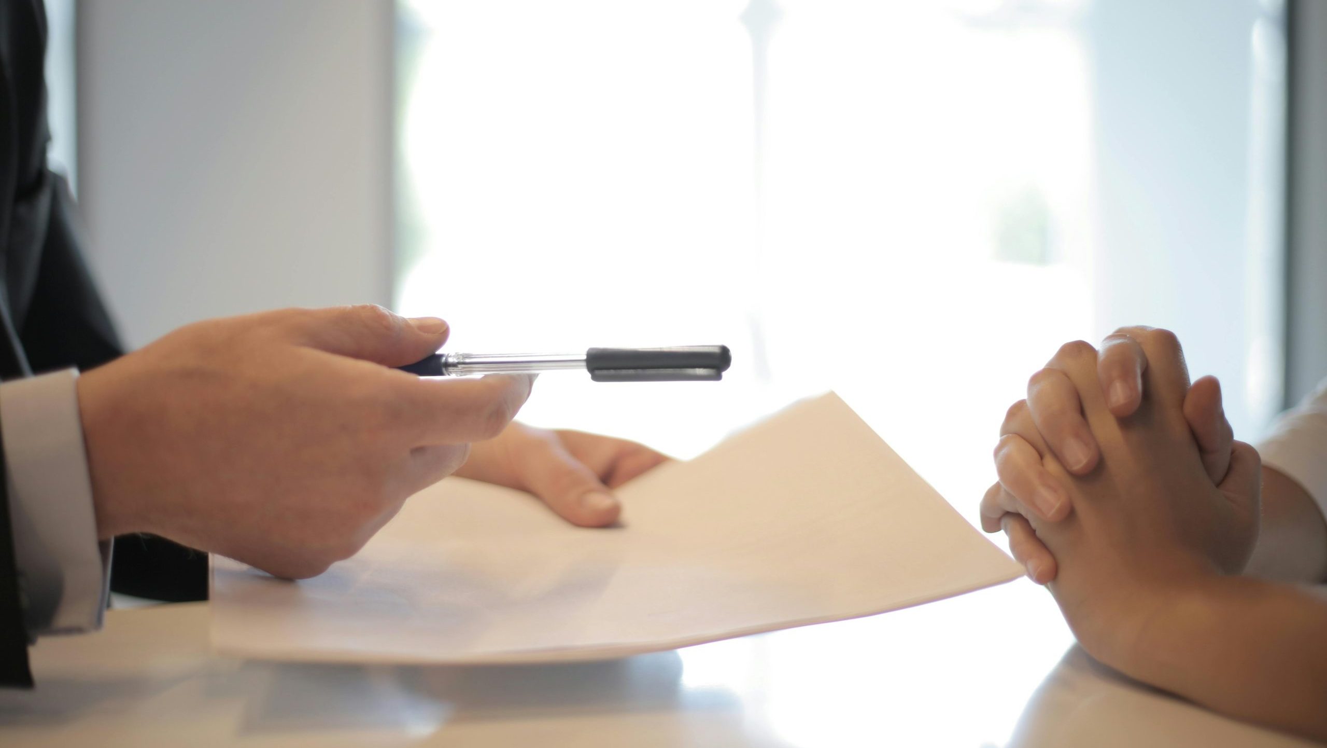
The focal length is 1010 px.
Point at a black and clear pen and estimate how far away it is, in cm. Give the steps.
Location: (591, 361)
Opposite edges: (399, 367), (731, 361)
Span in the image = √((731 − 399)² + (367 − 361)²) = 332 px
Actual span ≈ 11.9 cm
Depth = focal length × actual span ÷ span in the image = 1010 × 11.9 ÷ 332 = 36.2 cm
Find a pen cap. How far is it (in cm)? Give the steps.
Location: (660, 359)
Opposite edges: (586, 360), (731, 359)
Span in the image = √((731 − 586)² + (360 − 359)²) = 145 px
Actual span ≈ 5.2 cm
Depth = focal length × actual span ÷ span in the image = 1010 × 5.2 ÷ 145 = 36.2 cm
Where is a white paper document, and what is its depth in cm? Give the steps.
Location: (636, 574)
Opposite edges: (218, 621), (954, 514)
Span in the image = √((954 − 218)² + (621 − 514)²) = 744 px
Actual span ≈ 27.8 cm
Depth = focal length × actual span ÷ span in the image = 1010 × 27.8 ÷ 744 = 37.7 cm
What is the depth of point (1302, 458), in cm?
54.6
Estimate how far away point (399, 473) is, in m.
0.356
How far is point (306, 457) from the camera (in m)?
0.344
